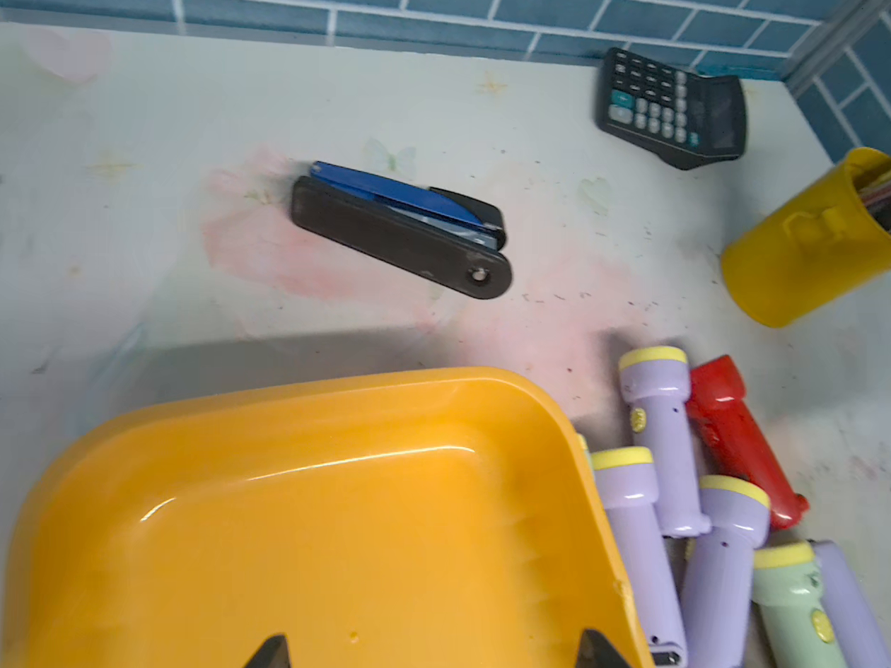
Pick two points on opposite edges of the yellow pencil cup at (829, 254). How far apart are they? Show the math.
Real size: about 8.3 cm
Opposite edges: (793, 198), (851, 289)
Size in the image = sqrt((851 - 793)^2 + (289 - 198)^2) = 108 px
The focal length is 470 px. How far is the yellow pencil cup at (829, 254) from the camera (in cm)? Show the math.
Distance from the camera = focal length * real size / size in the image = 470 * 8.3 / 108 = 36.1 cm
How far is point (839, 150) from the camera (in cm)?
62.5
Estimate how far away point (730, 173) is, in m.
0.52
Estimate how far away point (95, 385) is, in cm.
25.9
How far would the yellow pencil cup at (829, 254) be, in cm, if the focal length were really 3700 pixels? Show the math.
Distance from the camera = focal length * real size / size in the image = 3700 * 8.3 / 108 = 284.4 cm
